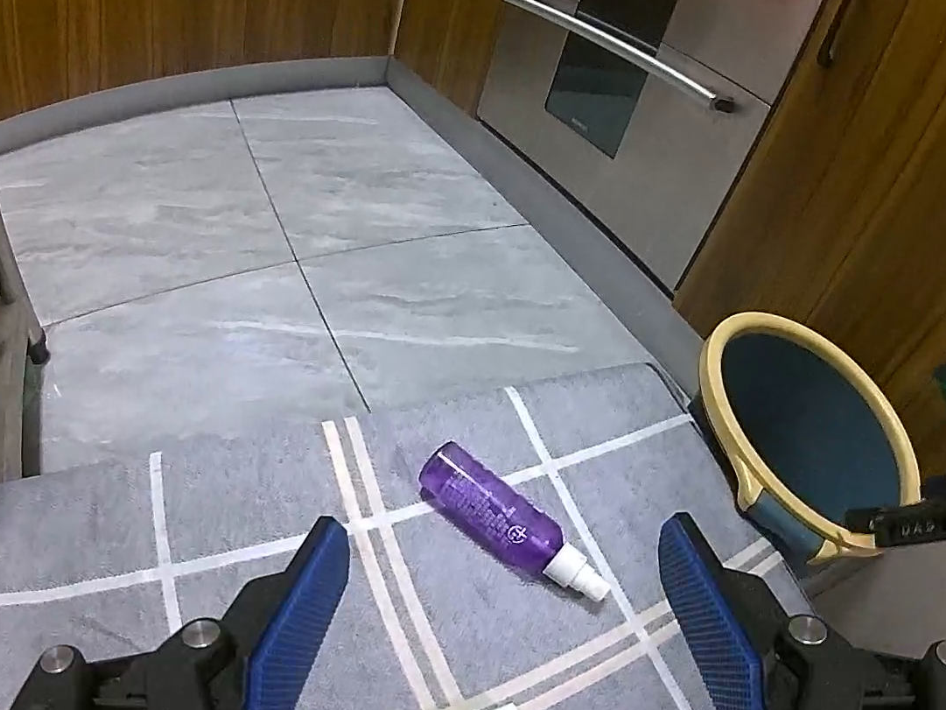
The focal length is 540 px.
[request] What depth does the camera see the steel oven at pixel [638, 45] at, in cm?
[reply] Approximately 64.0 cm.
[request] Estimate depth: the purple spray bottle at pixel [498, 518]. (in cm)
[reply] Approximately 29.1 cm.
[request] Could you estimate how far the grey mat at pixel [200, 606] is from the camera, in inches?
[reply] Approximately 9.3 in.
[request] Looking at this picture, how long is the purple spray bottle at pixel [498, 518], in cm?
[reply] Approximately 12.8 cm.
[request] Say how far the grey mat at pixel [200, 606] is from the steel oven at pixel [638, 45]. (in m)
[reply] Approximately 0.814 m.
